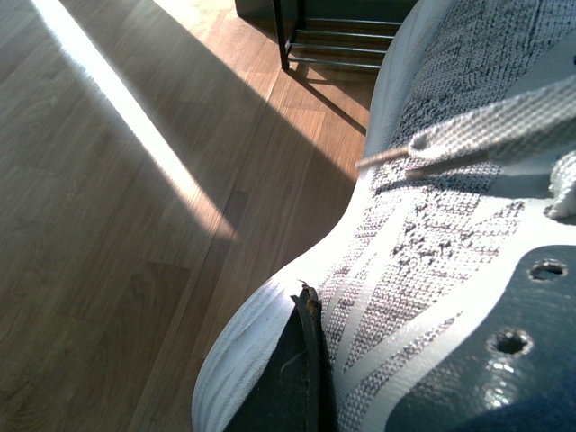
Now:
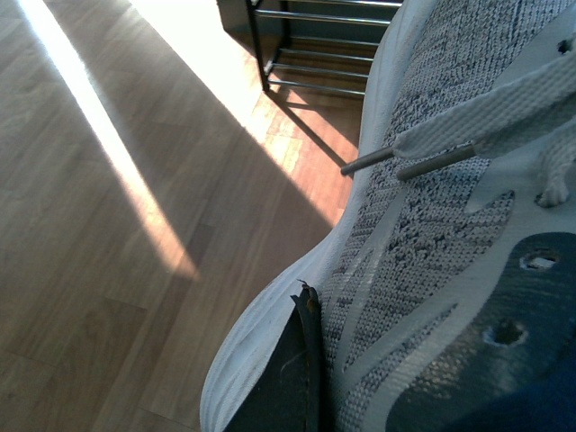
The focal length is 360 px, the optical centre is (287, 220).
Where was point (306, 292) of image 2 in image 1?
on the gripper
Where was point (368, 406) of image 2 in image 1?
on the gripper
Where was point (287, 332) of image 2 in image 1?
on the gripper
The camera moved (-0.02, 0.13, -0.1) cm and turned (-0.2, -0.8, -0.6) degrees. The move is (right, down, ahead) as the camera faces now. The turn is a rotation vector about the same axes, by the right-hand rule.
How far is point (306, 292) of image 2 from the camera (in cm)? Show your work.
Match in image 1: it moves with the camera, so can't triangulate
Depth by eye ~ 9.3 cm
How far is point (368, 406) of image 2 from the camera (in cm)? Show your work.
Match in image 1: it moves with the camera, so can't triangulate
Depth by eye ~ 6.2 cm
